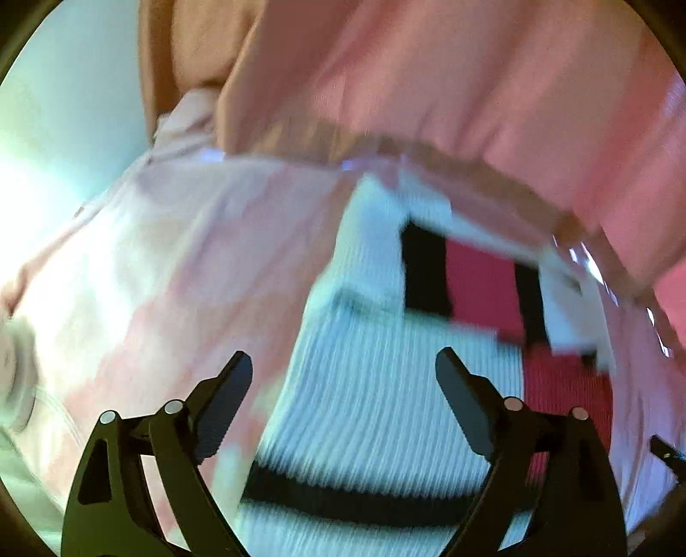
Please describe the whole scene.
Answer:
A pale ribbed garment with black and deep pink bands lies partly folded on a light pink cloth. Pink fabric hangs across the back, and black gripper fingers reach in from the bottom of the view.
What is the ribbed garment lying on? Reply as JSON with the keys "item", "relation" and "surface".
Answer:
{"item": "ribbed garment", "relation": "on", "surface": "pale pink cloth"}
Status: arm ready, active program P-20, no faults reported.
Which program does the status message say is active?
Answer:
P-20
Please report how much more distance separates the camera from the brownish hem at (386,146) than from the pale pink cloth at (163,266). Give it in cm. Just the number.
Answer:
13.2
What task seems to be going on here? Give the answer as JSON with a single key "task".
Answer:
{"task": "handling or folding a garment"}
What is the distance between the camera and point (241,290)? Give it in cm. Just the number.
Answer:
21.5
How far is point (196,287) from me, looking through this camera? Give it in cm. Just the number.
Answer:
20.9
